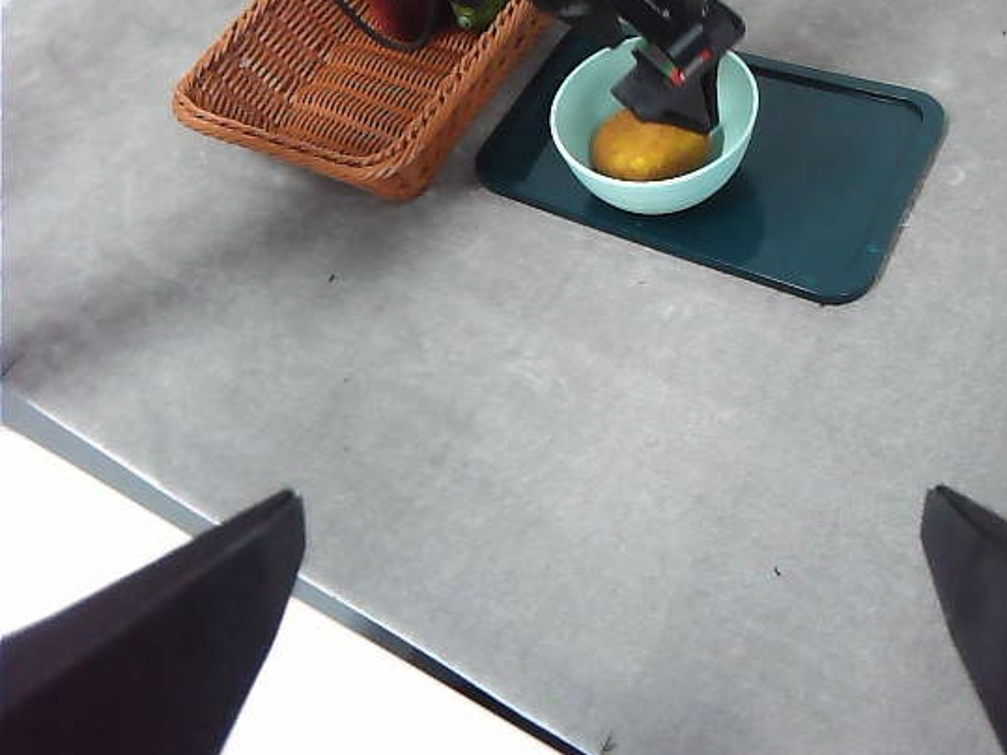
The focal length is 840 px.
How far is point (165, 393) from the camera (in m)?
0.504
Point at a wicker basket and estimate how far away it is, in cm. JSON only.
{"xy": [296, 86], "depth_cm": 61.2}
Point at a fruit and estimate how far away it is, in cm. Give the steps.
Pixel: (632, 148)
Edges: (640, 180), (658, 123)
Apparent size = sqrt((658 - 640)**2 + (180 - 123)**2) = 60 px
Real size ~ 3.5 cm
Depth = focal length * real size / apparent size = 840 * 3.5 / 60 = 49.0 cm
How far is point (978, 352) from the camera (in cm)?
43.7
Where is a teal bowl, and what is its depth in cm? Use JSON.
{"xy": [583, 105], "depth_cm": 50.5}
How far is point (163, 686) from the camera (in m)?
0.091
